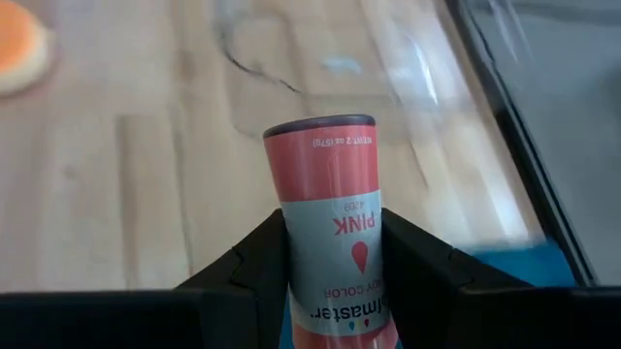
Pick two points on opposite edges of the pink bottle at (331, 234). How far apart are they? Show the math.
Physical size ≈ 2.5 cm
Edge pixels: (289, 239), (380, 230)
Apparent size = √((380 − 289)² + (239 − 230)²) = 91 px
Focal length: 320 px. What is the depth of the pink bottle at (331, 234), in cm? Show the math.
Distance from the camera = focal length × physical size ÷ apparent size = 320 × 2.5 ÷ 91 = 8.8 cm
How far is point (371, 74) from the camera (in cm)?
34.5
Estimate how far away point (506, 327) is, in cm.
4.5
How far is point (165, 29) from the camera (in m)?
0.297
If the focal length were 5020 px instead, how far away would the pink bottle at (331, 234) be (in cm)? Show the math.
Distance from the camera = focal length × physical size ÷ apparent size = 5020 × 2.5 ÷ 91 = 137.9 cm
